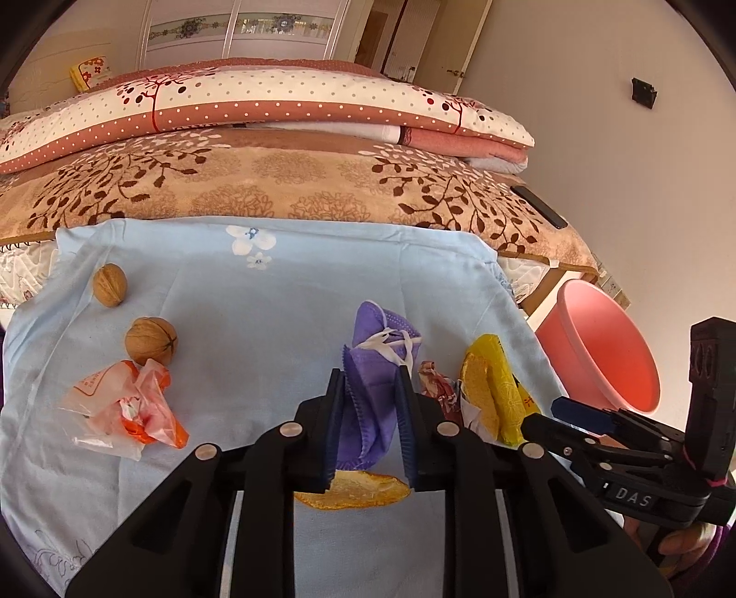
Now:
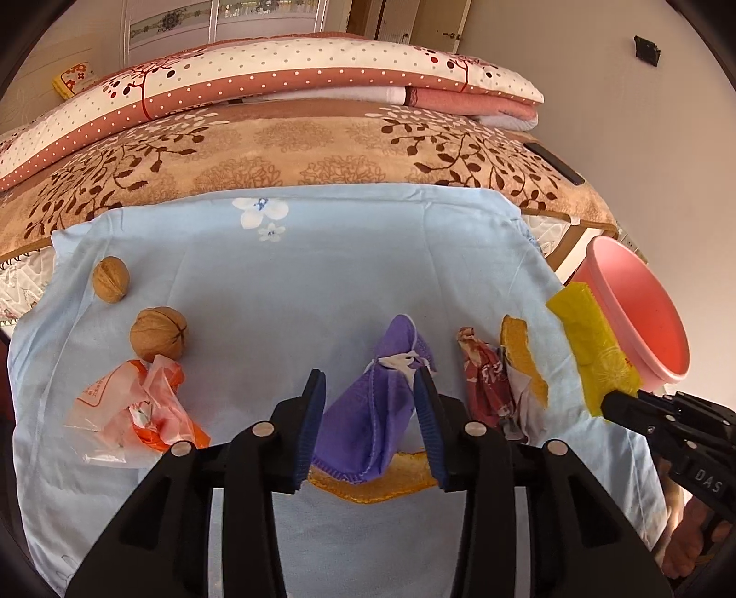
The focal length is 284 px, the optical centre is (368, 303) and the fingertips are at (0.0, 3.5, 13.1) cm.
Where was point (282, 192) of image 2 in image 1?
[272, 224]
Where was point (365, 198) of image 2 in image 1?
[347, 236]
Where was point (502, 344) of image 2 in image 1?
[459, 378]
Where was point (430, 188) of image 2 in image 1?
[410, 230]
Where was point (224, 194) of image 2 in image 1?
[219, 220]
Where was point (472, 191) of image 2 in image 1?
[450, 234]
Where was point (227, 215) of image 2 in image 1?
[220, 240]
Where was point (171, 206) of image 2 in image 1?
[170, 224]
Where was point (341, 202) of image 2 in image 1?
[324, 238]
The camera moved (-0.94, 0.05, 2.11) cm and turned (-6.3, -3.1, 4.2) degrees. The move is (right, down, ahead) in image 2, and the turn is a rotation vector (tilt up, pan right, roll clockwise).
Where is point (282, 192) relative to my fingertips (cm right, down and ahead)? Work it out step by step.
Match in image 1: (272, 224)
Lens distortion: small
Without the rotation = (272, 224) rotated by (6.3, 3.1, -4.2) degrees = (279, 198)
Disparity in y = 198 − 192 = 6 px, too small to triangulate
Depth ≈ 22.9 cm
Right of the camera ≈ -7.6 cm
Down from the camera ≈ -9.8 cm
Offset = (right, down, depth) − fingertips = (-7.6, -9.8, 22.9) − (0.0, 3.5, 13.1) = (-7.6, -13.3, 9.8) cm
Would closing now pinch that exact spot? no
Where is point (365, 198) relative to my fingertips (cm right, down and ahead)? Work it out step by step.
Match in image 1: (347, 236)
Lens distortion: small
Without the rotation = (347, 236) rotated by (6.3, 3.1, -4.2) degrees = (356, 204)
Disparity in x = 356 − 365 = -9 px, too small to triangulate
Depth ≈ 24.5 cm
Right of the camera ≈ -0.3 cm
Down from the camera ≈ -9.6 cm
Offset = (right, down, depth) − fingertips = (-0.3, -9.6, 24.5) − (0.0, 3.5, 13.1) = (-0.3, -13.1, 11.4) cm
Would closing now pinch that exact spot? no
